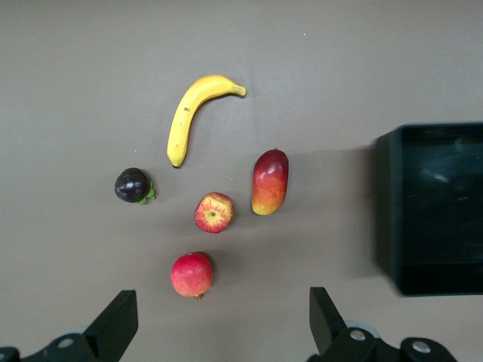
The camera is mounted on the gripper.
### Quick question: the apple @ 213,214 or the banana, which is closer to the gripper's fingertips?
apple

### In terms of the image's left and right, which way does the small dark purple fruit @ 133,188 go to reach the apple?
right

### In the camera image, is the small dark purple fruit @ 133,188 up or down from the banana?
down

